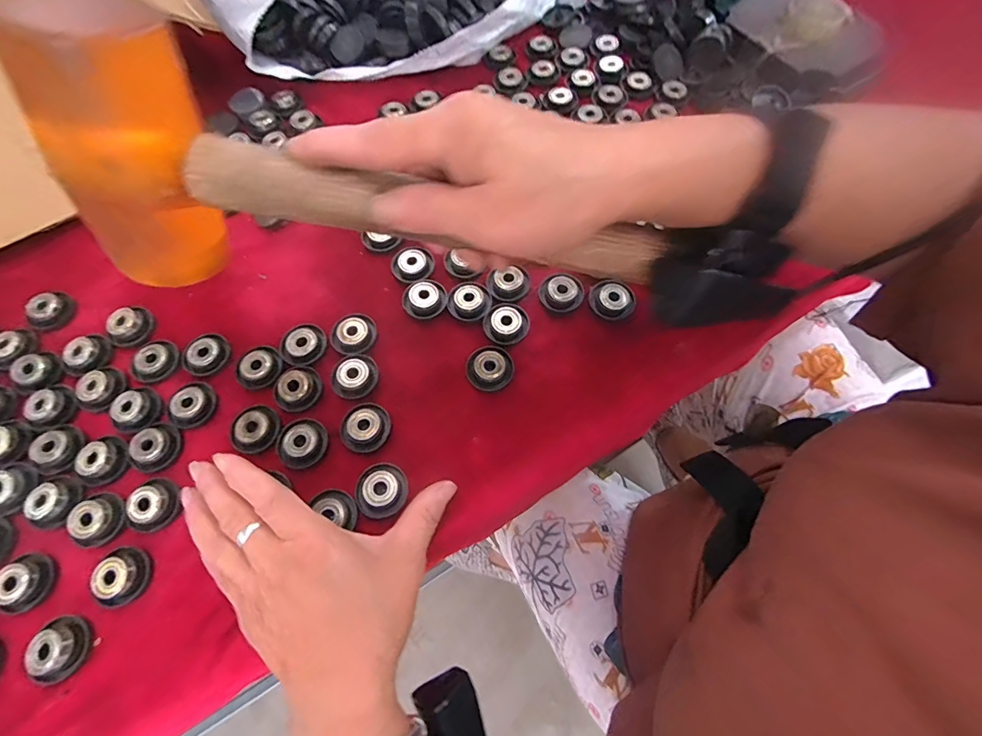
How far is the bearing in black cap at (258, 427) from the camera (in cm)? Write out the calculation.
Opposite edges: (230, 429), (280, 429)
Physical size ≈ 3.3 cm
Apparent size = 280 - 230 = 50 px
Focal length ≈ 430 px
Depth = focal length · physical size / apparent size = 430 · 3.3 / 50 = 28.4 cm
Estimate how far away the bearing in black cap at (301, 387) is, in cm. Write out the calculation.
Opposite edges: (274, 390), (323, 390)
Physical size ≈ 3.4 cm
Apparent size = 323 - 274 = 49 px
Depth = focal length · physical size / apparent size = 430 · 3.4 / 49 = 29.8 cm
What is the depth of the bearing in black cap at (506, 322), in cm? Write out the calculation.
Opposite edges: (482, 324), (529, 324)
Physical size ≈ 3.4 cm
Apparent size = 529 - 482 = 47 px
Depth = focal length · physical size / apparent size = 430 · 3.4 / 47 = 31.1 cm
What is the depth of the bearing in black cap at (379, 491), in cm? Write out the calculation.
Opposite edges: (382, 463), (382, 519)
Physical size ≈ 3.5 cm
Apparent size = 519 - 463 = 56 px
Depth = focal length · physical size / apparent size = 430 · 3.5 / 56 = 26.9 cm
